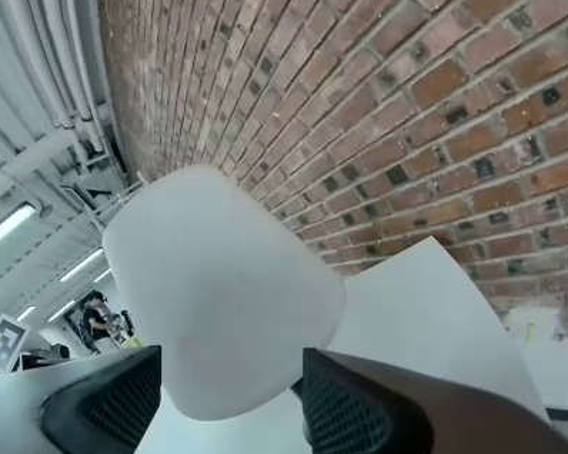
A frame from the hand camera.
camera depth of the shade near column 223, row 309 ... 13.3 cm.
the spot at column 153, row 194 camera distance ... 13.7 cm.
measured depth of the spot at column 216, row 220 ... 15.0 cm.
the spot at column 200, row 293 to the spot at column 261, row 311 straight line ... 4.4 cm.
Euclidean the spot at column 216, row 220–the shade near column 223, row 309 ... 6.3 cm.
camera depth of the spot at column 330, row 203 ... 68.3 cm.
